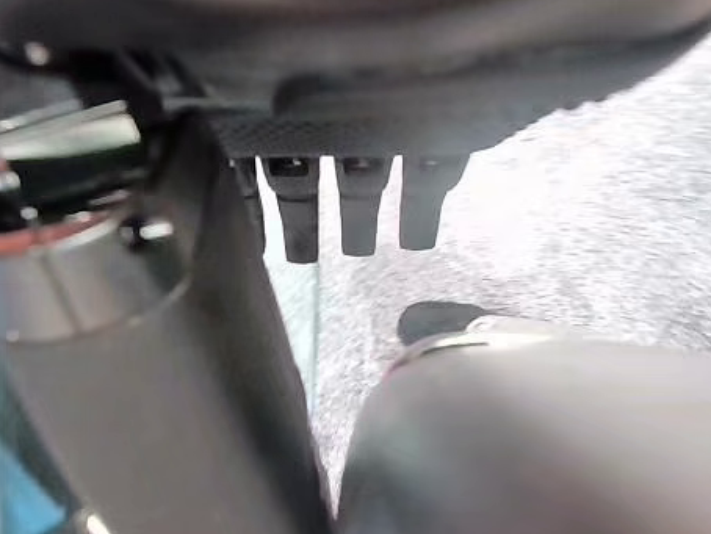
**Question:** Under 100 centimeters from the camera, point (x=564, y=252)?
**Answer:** yes

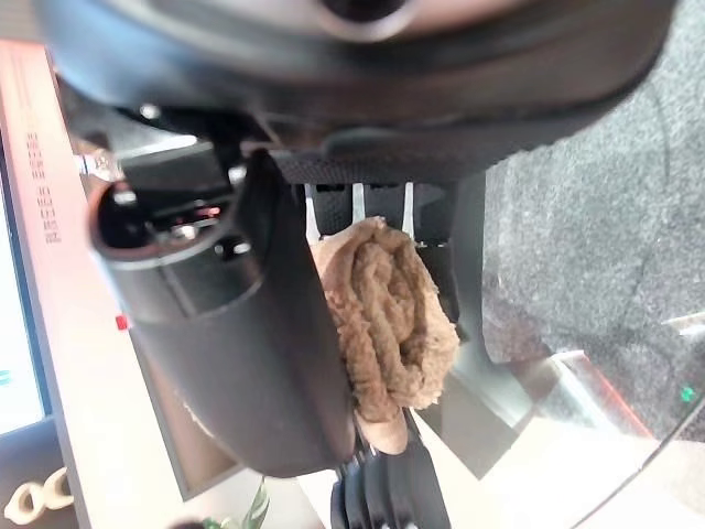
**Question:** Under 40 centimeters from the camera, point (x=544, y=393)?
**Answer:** no

